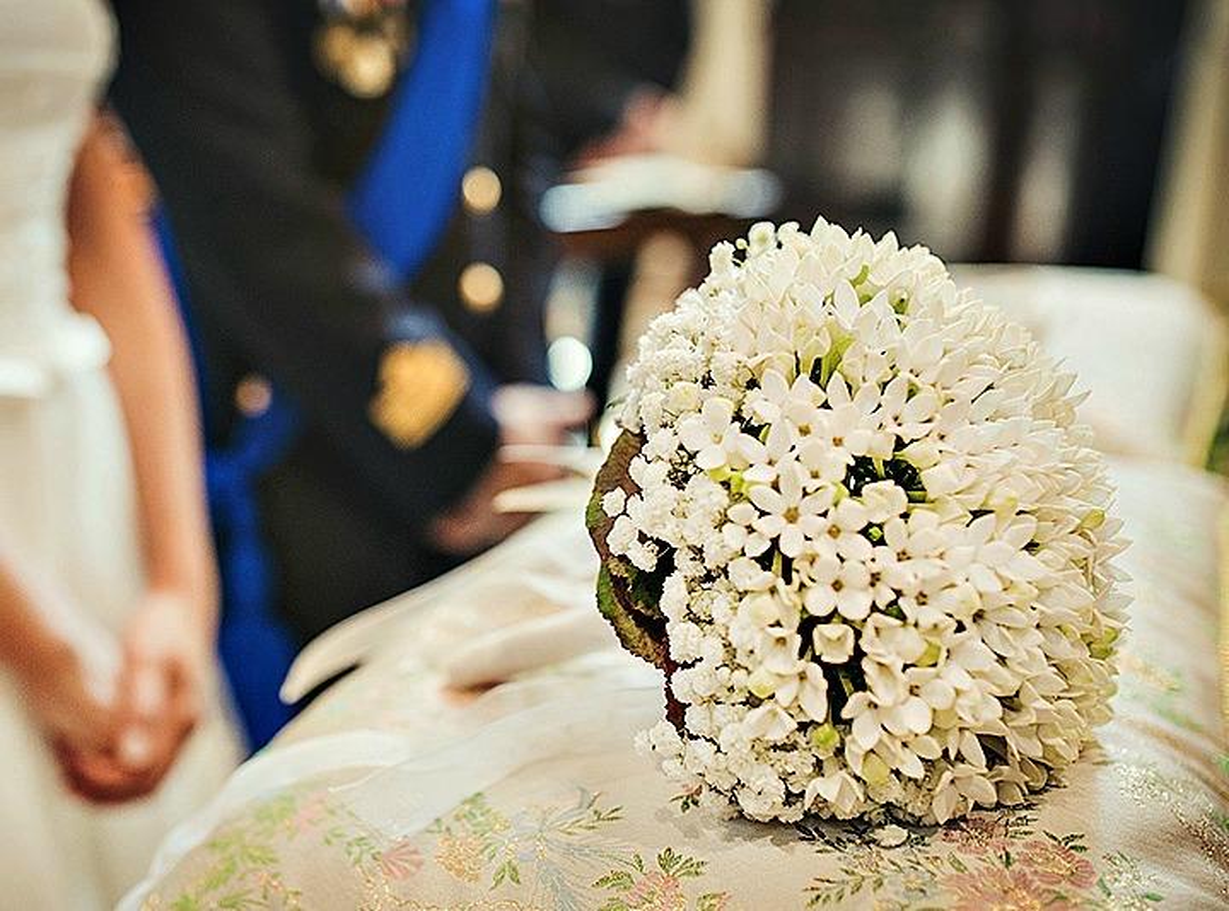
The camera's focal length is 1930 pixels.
point (833, 603) camera distance: 0.747 metres
the white flower bouquet distance to camera: 0.749 metres
viewer distance to point (912, 545): 0.750 metres
camera-to-point (1129, 712) distance: 0.852 metres
point (1115, 758) observed depth: 0.815 metres
real distance point (1129, 712) to the white flower bouquet near (856, 538): 0.187 metres
